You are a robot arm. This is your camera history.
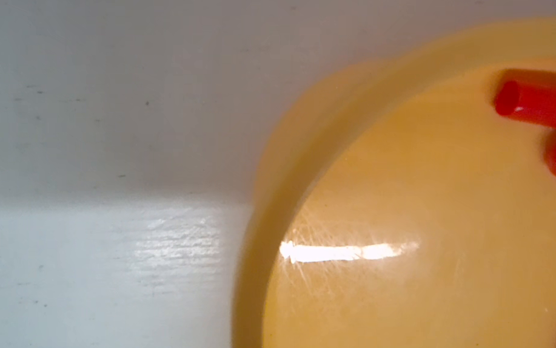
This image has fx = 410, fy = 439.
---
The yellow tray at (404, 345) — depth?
Roughly 16 centimetres.
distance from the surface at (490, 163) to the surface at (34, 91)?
Roughly 14 centimetres.
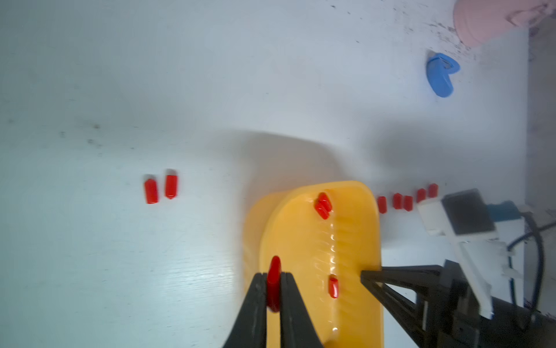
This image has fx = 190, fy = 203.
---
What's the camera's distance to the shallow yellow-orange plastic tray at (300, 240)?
Roughly 26 centimetres.
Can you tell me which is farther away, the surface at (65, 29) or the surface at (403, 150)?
The surface at (403, 150).
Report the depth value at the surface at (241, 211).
Roughly 24 centimetres.
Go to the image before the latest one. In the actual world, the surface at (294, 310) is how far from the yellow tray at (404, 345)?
Roughly 5 centimetres.
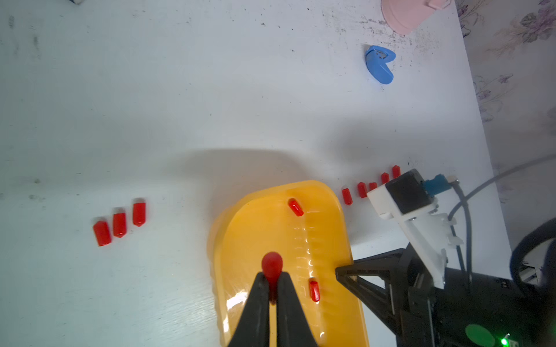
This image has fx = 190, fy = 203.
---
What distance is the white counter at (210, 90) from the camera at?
Roughly 26 centimetres.
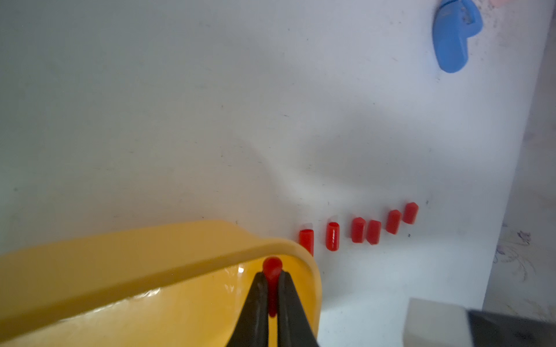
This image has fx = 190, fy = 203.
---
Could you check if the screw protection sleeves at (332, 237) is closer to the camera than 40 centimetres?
Yes.
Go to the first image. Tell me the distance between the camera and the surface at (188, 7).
Roughly 11 centimetres.
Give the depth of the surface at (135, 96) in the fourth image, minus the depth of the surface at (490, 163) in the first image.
-3 centimetres.
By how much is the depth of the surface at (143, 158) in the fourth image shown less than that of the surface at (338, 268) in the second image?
16 centimetres.
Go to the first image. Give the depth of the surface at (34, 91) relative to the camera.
Roughly 11 centimetres.
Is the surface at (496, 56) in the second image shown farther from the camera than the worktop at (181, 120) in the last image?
Yes.
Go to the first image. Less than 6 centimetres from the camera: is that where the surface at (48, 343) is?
No.
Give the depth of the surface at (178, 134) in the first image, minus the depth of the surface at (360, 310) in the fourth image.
-10 centimetres.
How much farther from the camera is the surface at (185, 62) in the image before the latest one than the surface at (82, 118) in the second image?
7 centimetres.
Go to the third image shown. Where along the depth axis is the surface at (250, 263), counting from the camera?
Roughly 25 centimetres.
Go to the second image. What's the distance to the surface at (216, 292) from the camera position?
Roughly 23 centimetres.
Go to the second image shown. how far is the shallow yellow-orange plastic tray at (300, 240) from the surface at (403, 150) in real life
Roughly 22 centimetres.
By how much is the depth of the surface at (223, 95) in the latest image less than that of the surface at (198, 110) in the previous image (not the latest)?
12 centimetres.
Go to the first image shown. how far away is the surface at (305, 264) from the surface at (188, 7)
Roughly 9 centimetres.
